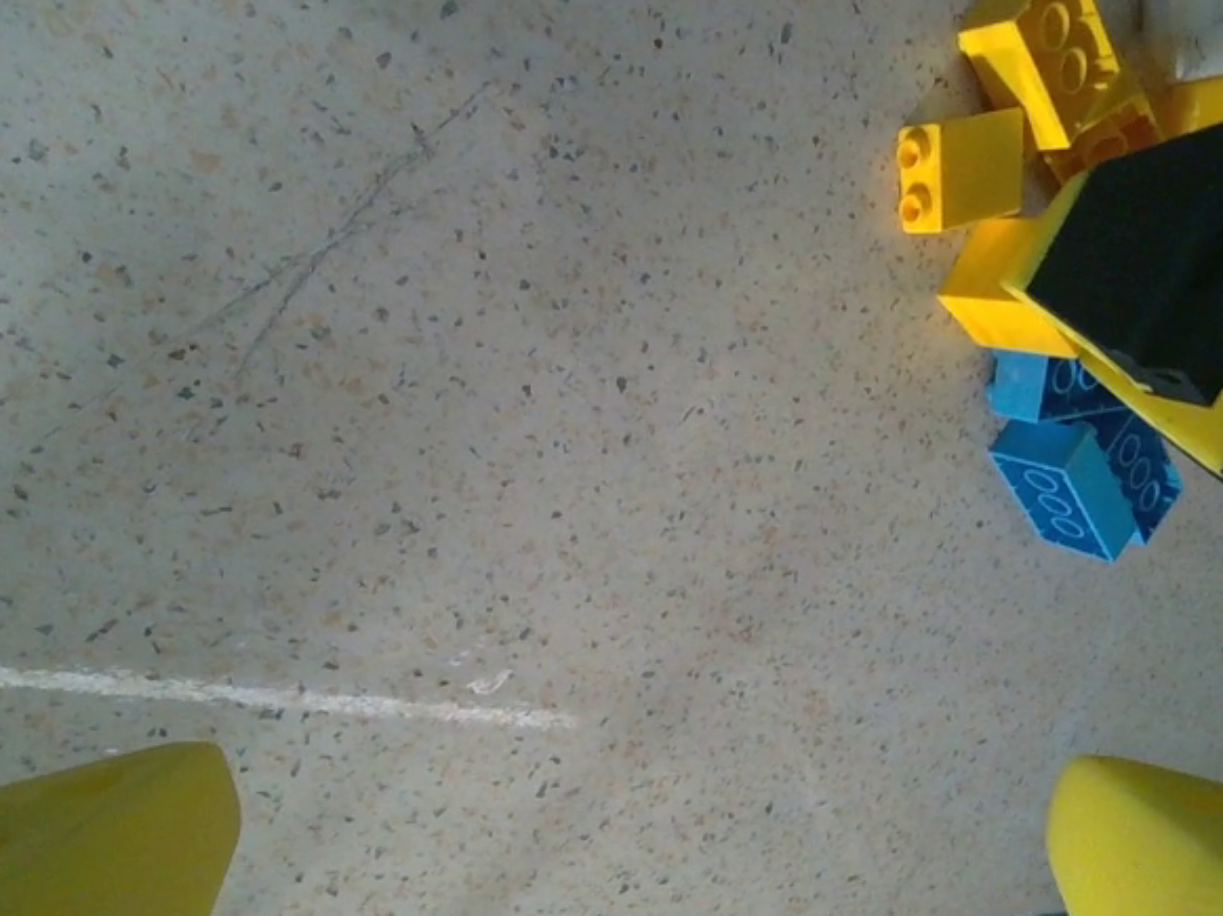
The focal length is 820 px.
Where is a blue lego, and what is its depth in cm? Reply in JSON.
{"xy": [1051, 462], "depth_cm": 29.4}
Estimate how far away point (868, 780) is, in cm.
33.2
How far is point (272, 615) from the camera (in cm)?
19.4
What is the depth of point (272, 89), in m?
0.166
